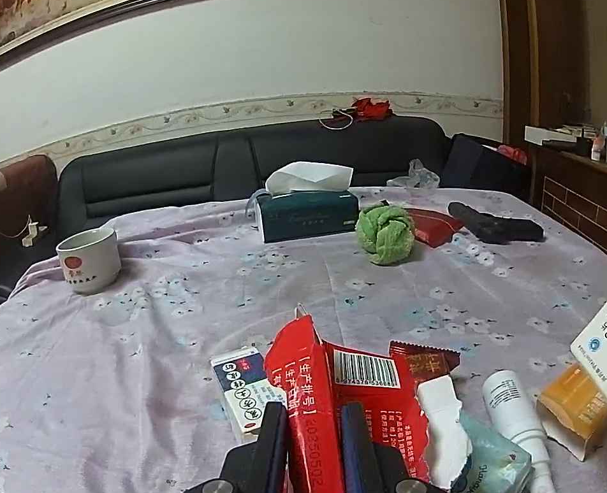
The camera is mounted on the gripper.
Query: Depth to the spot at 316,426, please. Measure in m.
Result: Depth: 0.106 meters.
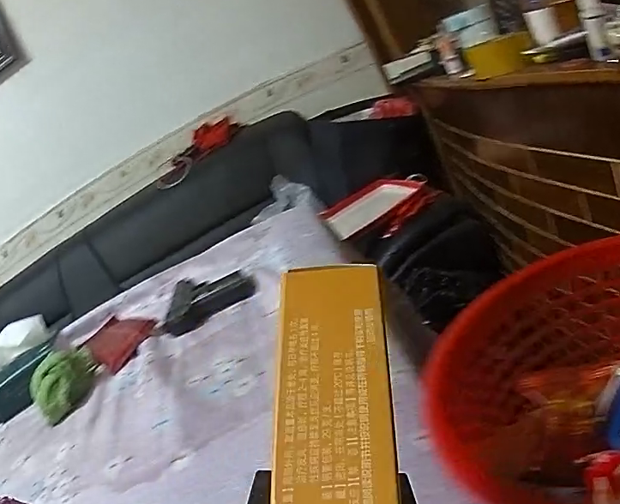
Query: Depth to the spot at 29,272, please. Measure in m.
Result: Depth: 1.740 meters.
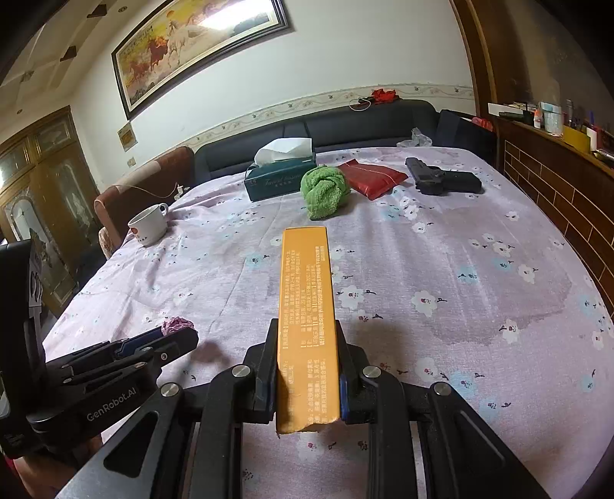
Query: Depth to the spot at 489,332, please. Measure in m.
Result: Depth: 0.132 meters.
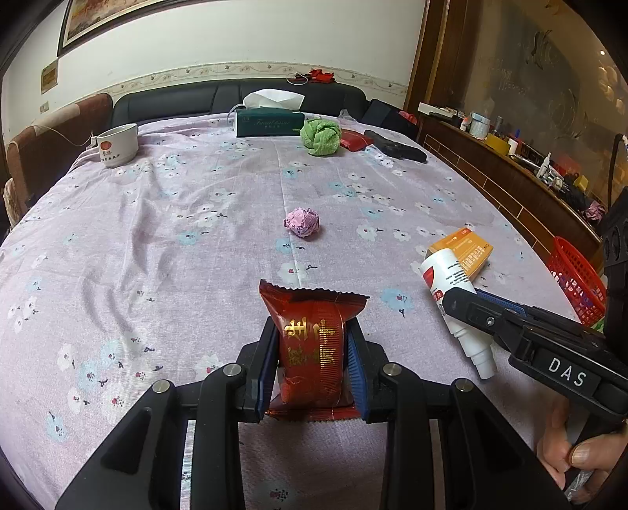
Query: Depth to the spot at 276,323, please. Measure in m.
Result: Depth: 0.101 meters.
